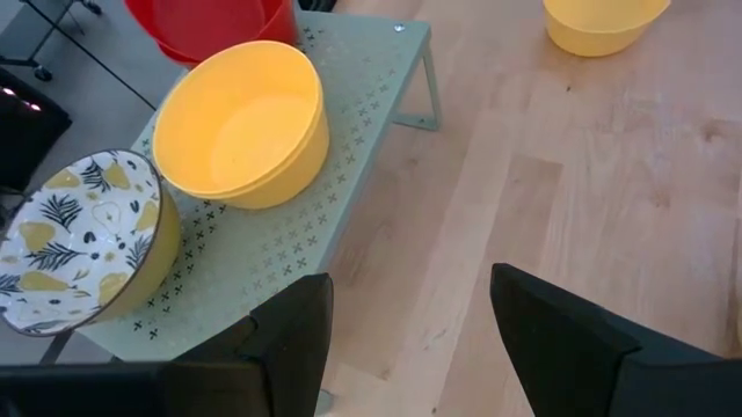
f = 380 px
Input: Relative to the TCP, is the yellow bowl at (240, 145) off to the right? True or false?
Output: False.
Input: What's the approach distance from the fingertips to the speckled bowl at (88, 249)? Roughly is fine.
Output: 15 cm.
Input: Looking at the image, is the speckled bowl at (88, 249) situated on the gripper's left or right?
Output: Left.
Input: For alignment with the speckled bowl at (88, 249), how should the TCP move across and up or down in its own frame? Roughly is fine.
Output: Left by 22 cm / down by 6 cm.
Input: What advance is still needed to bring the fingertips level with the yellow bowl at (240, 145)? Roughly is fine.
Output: 18 cm.
